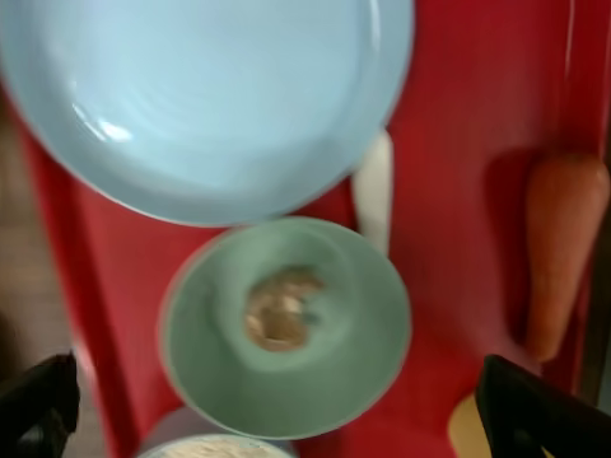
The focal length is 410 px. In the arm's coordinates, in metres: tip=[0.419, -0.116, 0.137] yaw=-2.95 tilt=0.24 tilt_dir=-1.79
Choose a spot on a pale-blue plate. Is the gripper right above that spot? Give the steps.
Pale-blue plate: at (208, 103)
Where the gripper would land: (255, 234)
Offset right in the picture ≈ -0.024 m
Offset up in the picture ≈ 0.068 m
Picture right, in the arm's axes = (cos(yaw), sin(yaw)) = (cos(-2.95), sin(-2.95)) = (-0.982, -0.190)
Picture up, in the arm's axes = (-sin(yaw), cos(yaw)) = (0.190, -0.982)
Move = offset right × picture right + offset up × picture up = -0.024 × (-0.982, -0.190) + 0.068 × (0.190, -0.982) = (0.036, -0.062) m
New position = tip + move = (0.419, -0.116) + (0.036, -0.062) = (0.455, -0.178) m
Length of the move = √(0.036² + (-0.062)²) = 0.072 m
Lined up (within 0.02 m)? 0.072 ≥ 0.02, so no
